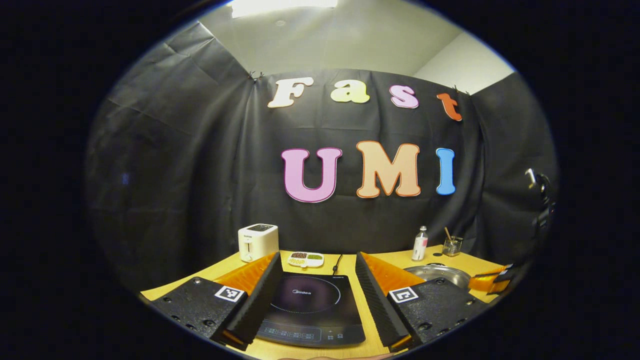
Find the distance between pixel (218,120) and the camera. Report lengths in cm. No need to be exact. Looks like 70cm.
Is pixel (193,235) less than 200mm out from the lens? No.
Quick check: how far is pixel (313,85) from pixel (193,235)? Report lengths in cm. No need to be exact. Around 117cm.
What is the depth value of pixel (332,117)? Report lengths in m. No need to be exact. 0.79m from the camera.
